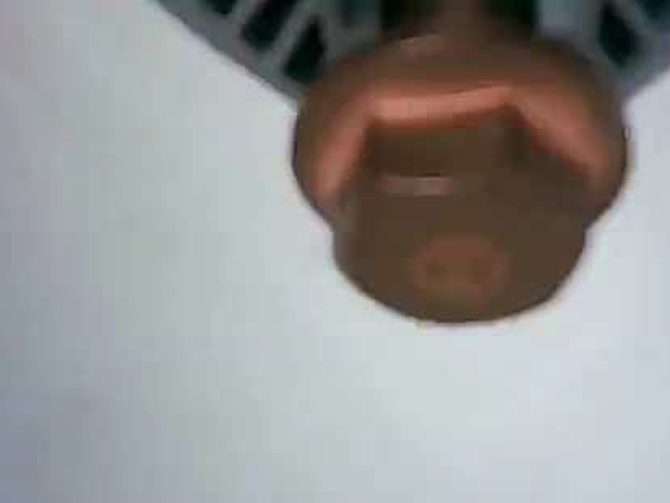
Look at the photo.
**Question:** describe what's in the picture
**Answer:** A blurry copper-brown object like a flanged hex bolt head sits at the top in front of a pale surface, with grey slatted parts on either side of it.

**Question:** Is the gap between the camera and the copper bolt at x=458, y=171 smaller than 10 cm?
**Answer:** yes

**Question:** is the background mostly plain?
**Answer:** Yes, it's mostly a plain pale surface.

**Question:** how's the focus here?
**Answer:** It's soft and blurry, with little fine detail visible.

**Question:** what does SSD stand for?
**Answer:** Solid-state drive

